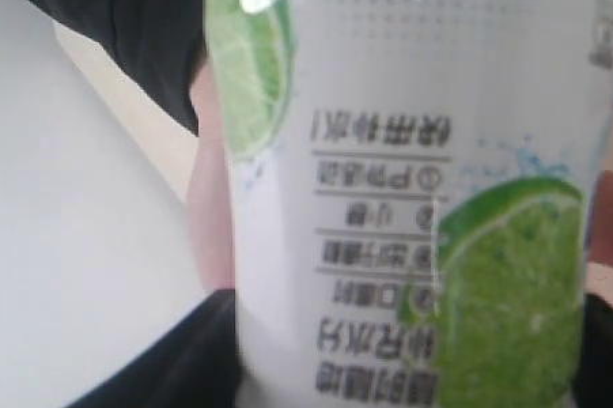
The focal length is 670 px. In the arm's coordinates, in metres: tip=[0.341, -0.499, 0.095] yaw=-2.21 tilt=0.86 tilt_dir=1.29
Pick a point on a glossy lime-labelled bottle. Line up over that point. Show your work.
Glossy lime-labelled bottle: pixel (409, 178)
Spot straight below the gripper: (579, 218)
Offset right in the image ≈ 0.008 m (measured parallel to the ground, though from here the point appears left of the landing spot)
Offset up in the image ≈ 0.046 m
Image right, in the arm's axes = (cos(yaw), sin(yaw)) = (cos(-2.21), sin(-2.21)) = (-0.597, -0.803)
Image up, in the arm's axes = (-sin(yaw), cos(yaw)) = (0.803, -0.597)
Move = offset right × image right + offset up × image up = 0.008 × (-0.597, -0.803) + 0.046 × (0.803, -0.597) = (0.032, -0.034) m
New position = tip + move = (0.341, -0.499) + (0.032, -0.034) = (0.373, -0.533) m
Distance to move = √(0.032² + (-0.034)²) = 0.047 m
Lined up to begin with (within 0.02 m)? 0.047 ≥ 0.02, so no
